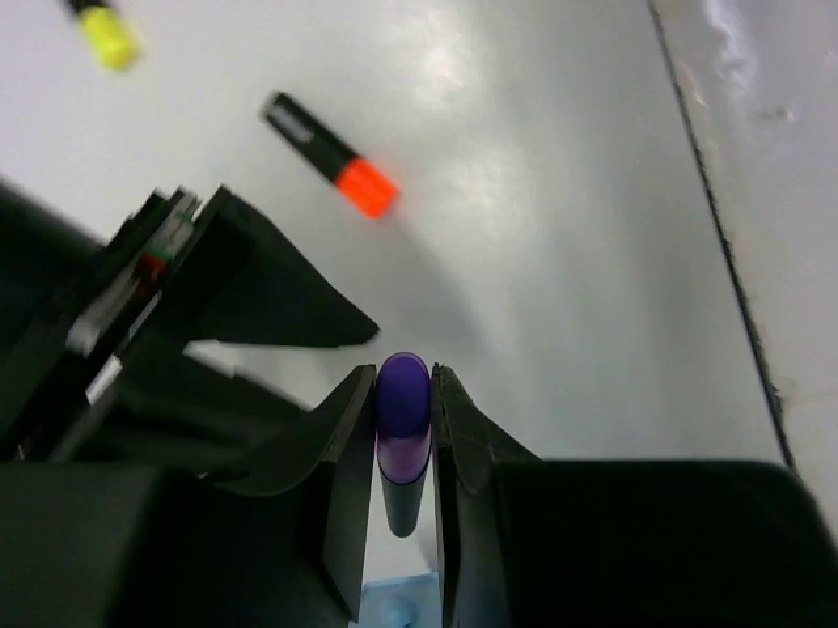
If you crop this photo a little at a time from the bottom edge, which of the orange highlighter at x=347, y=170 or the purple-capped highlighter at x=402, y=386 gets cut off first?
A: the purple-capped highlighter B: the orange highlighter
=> A
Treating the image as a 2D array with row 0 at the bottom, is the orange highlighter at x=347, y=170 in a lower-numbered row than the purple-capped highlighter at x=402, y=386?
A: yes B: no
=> B
